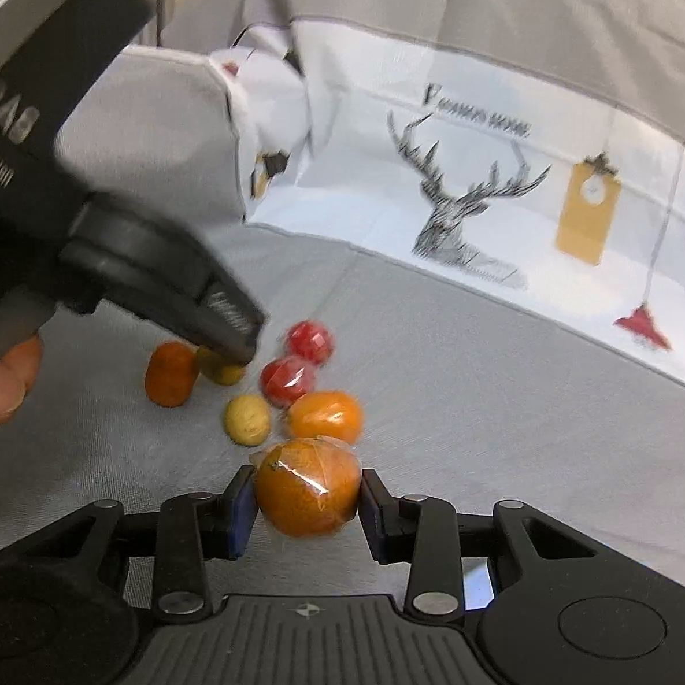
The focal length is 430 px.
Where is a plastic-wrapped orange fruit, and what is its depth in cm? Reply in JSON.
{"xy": [306, 495], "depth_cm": 12.0}
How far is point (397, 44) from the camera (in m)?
0.385
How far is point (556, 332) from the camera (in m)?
0.350
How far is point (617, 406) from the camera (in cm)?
28.7
